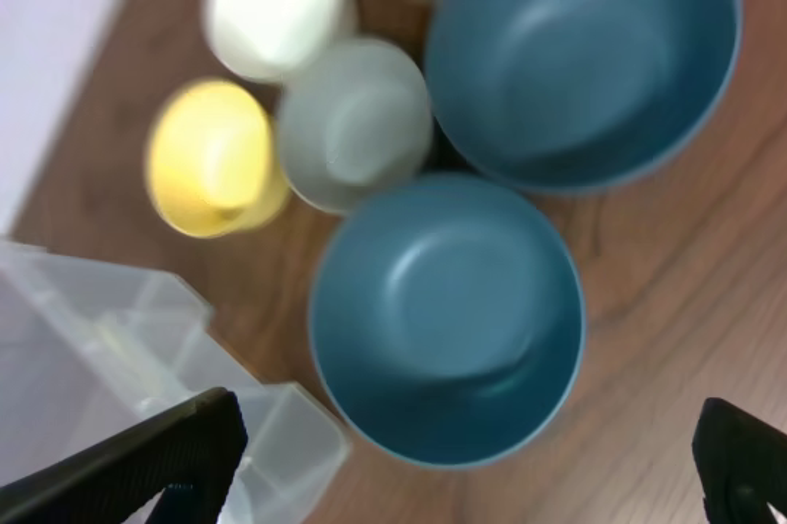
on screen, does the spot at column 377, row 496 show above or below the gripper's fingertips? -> The spot at column 377, row 496 appears below the gripper's fingertips in the 2D image.
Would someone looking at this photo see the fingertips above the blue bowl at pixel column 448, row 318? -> No.
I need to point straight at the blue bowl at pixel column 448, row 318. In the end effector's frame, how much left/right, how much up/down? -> Move 0.4in left and 4.0in down.
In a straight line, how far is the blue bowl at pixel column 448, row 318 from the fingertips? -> 9.3in from the fingertips.
